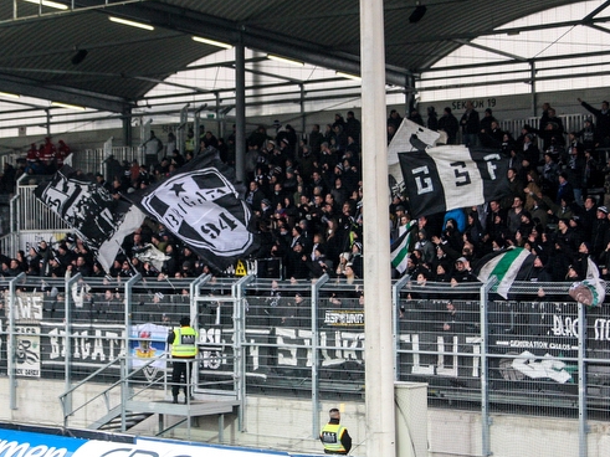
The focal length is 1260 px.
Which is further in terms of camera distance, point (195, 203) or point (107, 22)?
point (107, 22)

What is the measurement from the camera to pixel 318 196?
95.8ft

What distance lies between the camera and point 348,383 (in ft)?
71.3

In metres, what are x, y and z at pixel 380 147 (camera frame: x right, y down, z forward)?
(1.05, -1.14, 17.61)

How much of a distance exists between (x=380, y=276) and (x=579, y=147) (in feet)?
39.9

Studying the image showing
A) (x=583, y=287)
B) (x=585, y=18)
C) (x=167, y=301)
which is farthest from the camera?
(x=585, y=18)

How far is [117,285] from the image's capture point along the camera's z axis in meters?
25.1

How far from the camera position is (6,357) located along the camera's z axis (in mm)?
27406

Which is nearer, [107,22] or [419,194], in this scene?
[419,194]

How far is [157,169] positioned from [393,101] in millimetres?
8490

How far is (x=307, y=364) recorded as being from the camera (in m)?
22.3

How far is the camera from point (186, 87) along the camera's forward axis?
140 feet

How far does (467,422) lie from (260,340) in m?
4.31

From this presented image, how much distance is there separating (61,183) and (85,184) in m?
0.70

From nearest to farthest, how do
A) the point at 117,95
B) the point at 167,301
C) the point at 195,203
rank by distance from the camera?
1. the point at 167,301
2. the point at 195,203
3. the point at 117,95

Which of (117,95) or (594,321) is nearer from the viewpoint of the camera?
(594,321)

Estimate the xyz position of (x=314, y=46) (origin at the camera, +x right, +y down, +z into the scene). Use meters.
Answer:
(0.29, -5.36, 36.98)

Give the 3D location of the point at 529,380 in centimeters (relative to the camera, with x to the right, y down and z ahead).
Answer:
(350, 237, 1996)

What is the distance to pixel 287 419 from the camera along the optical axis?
74.3 feet

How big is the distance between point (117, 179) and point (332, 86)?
7775mm

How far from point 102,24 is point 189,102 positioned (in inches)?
276

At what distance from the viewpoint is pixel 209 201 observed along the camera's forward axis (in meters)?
28.6

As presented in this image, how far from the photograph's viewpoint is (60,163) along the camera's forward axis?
42.3 meters
